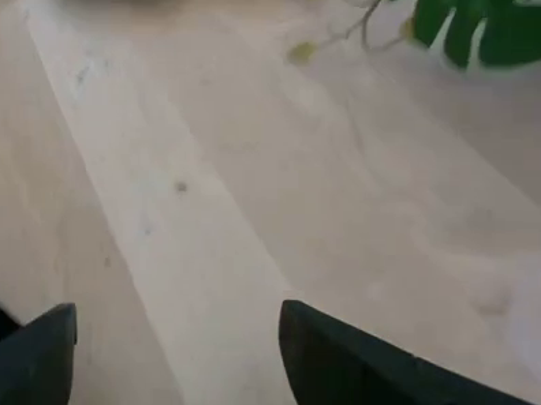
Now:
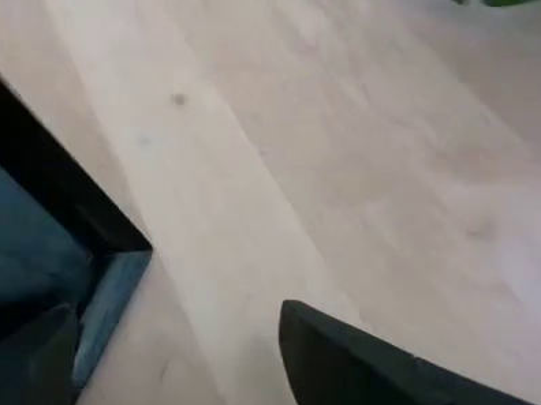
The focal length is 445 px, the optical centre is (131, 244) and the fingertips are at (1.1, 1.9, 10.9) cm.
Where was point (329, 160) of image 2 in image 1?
[331, 240]
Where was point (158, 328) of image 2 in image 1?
out of view
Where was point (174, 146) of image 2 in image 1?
[175, 235]
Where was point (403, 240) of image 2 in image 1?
[409, 322]
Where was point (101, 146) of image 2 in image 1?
[107, 239]
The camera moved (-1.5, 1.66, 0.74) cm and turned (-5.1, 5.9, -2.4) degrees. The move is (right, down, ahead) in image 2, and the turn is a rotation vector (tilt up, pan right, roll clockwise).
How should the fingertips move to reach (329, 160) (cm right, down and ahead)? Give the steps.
Match in image 1: (331, 240)
Lens distortion: small
Without the rotation = (331, 240) rotated by (5.1, -5.9, 2.4) degrees = (280, 208)
Disparity in x = 280 - 329 = -49 px
Pixels from centre = 280 - 131 = 149 px
Depth = (focal length * move right - pixels from centre * move ahead) / disparity = (445 * (-1.5) - 149 * 0.74) / (-49) = (-667.5 - 110.26) / (-49) = -777.76 / (-49) = 15.9 cm
Right of the camera = (x - centre x) * depth / focal length = (329 - 131) * 15.9 / 445 = 7.1 cm
Down from the camera = (y - centre y) * depth / focal length = (160 - 244) * 15.9 / 445 = -3.0 cm
Offset = (right, down, depth) - fingertips = (7.1, -3.0, 15.9) - (1.1, 1.9, 10.9) = (6.0, -4.9, 5.0) cm
Between the fingers? no
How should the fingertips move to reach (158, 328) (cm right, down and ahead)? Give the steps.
Match in image 1: out of view, so can't triangulate
Depth by eye: about 12.3 cm
Right of the camera = (x - centre x) * depth / focal length = (158 - 131) * 12.3 / 445 = 0.7 cm
Down from the camera = (y - centre y) * depth / focal length = (328 - 244) * 12.3 / 445 = 2.3 cm
Offset = (right, down, depth) - fingertips = (0.7, 2.3, 12.3) - (1.1, 1.9, 10.9) = (-0.4, 0.4, 1.4) cm
Between the fingers? maybe
